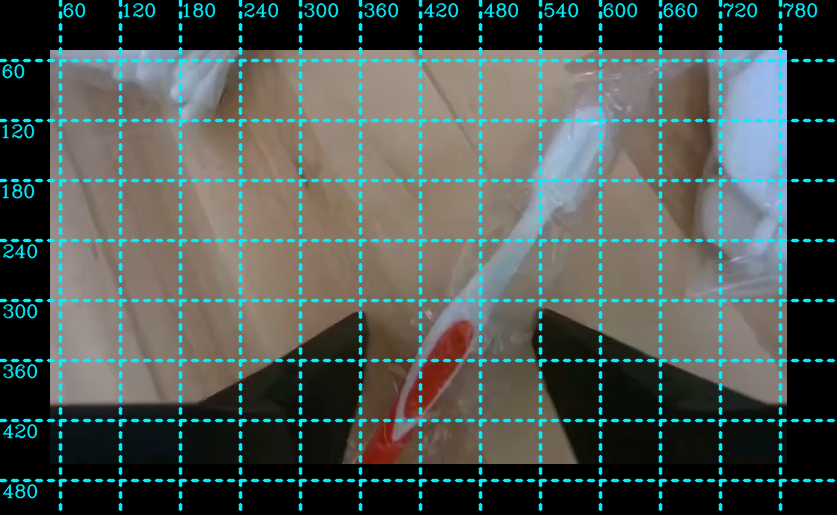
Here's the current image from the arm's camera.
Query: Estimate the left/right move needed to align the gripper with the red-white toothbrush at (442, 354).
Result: Compared with the fingertips, the red-white toothbrush at (442, 354) sits off to the side by 0.5cm to the left.
